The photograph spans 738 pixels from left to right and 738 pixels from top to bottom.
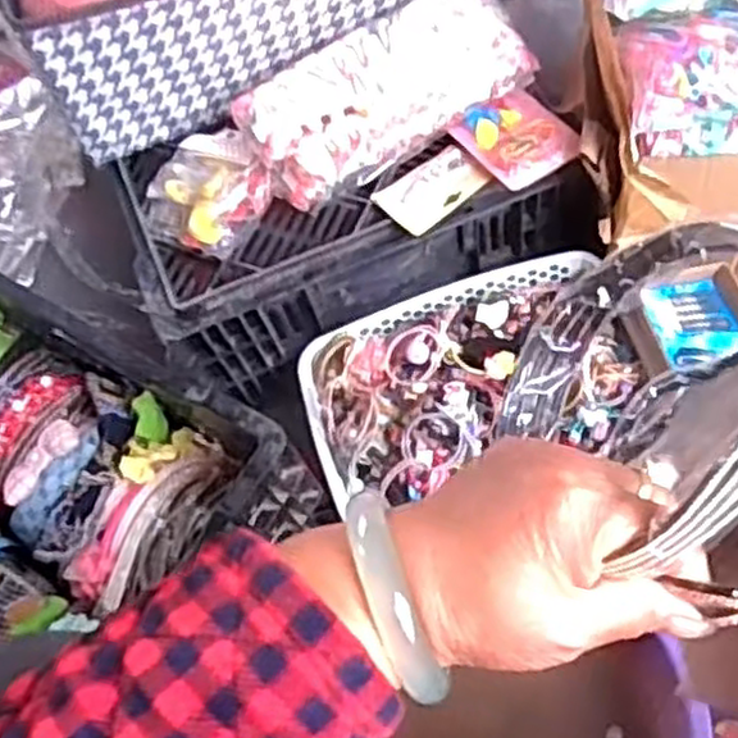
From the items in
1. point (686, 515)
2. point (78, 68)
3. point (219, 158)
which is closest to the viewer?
point (686, 515)

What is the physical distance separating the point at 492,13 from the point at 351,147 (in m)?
0.162

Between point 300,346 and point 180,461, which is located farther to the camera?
point 300,346

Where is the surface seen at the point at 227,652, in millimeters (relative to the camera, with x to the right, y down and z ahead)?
(-42, 86, 292)

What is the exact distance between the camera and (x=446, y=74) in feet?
2.422

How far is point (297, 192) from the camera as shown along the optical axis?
77.2 centimetres

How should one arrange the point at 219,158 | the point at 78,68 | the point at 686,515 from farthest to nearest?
the point at 219,158, the point at 78,68, the point at 686,515

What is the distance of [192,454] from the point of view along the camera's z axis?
0.784 metres

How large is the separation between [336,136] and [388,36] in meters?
0.096

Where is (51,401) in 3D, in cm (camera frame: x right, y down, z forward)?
(-24.7, 2.6, 77.9)

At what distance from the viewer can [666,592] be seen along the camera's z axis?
0.309 m

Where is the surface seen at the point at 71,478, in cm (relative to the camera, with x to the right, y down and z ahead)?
(-22.6, 8.5, 75.7)

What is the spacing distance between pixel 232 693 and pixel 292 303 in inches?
21.83

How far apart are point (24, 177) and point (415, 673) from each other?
88.1cm

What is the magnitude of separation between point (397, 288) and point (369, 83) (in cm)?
19.1

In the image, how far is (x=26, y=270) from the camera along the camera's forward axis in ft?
3.269

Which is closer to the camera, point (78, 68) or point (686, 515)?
point (686, 515)

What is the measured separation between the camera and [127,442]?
75.5 cm

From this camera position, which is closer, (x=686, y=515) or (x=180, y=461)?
(x=686, y=515)

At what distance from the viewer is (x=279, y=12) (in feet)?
2.381

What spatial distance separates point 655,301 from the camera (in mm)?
787

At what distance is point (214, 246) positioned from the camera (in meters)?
0.761

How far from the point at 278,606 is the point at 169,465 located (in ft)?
1.568
